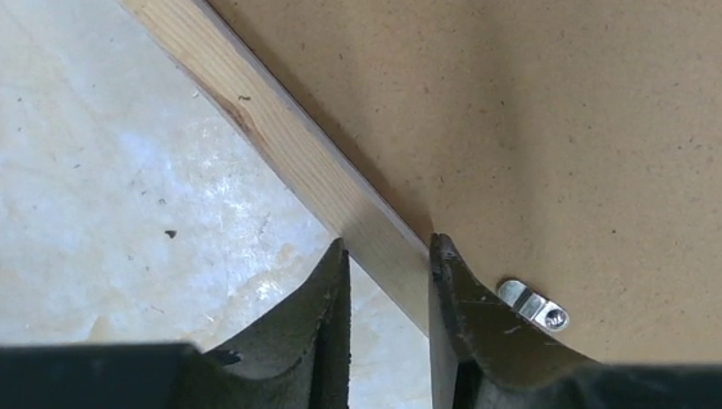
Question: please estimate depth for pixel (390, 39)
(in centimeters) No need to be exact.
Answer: 15 cm

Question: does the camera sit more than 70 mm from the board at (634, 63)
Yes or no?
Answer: Yes

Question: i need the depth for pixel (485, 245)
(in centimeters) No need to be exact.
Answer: 16 cm

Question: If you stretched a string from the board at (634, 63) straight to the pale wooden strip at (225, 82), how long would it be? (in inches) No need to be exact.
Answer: 4 in

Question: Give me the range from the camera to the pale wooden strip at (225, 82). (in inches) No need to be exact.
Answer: 6 in

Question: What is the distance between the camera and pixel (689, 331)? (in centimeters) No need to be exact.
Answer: 16 cm

